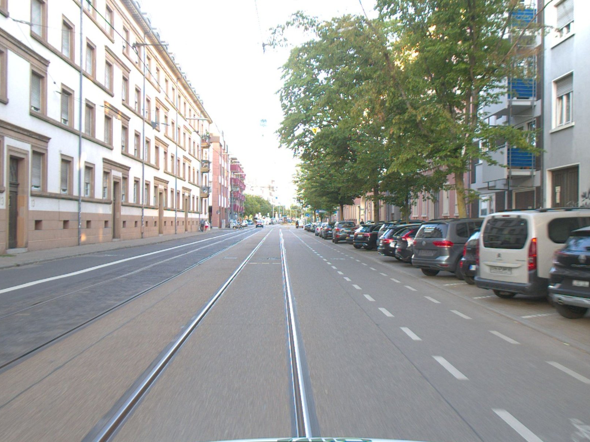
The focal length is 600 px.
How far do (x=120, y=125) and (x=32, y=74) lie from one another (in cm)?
1354

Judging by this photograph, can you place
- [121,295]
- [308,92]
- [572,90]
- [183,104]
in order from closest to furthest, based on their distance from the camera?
[121,295] < [572,90] < [308,92] < [183,104]

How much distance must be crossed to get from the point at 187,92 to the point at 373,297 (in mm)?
57244

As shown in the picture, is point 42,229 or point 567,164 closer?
point 567,164

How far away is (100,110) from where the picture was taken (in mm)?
34144

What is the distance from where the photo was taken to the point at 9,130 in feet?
74.2

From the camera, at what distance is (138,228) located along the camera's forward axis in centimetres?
4386

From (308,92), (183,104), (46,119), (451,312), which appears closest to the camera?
(451,312)

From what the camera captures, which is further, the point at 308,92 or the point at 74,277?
the point at 308,92

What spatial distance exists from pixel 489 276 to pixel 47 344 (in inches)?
335

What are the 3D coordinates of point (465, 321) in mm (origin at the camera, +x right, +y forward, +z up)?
(2731, 9539, -1525)

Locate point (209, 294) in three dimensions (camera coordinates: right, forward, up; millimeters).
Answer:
(-1687, 11769, -1391)

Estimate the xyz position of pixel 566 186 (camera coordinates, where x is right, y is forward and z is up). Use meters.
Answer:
(10.46, 22.93, 1.25)

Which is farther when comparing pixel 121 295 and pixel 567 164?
pixel 567 164

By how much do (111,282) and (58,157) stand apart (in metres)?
16.0

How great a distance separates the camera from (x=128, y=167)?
40.2 m

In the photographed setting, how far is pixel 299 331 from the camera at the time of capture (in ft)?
26.2

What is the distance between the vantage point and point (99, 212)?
34146 mm

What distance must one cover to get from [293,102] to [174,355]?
34.2 metres

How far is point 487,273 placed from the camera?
12.2 metres

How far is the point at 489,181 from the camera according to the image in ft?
99.8

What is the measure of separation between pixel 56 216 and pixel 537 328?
931 inches

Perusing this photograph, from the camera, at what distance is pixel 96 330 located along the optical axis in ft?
25.9
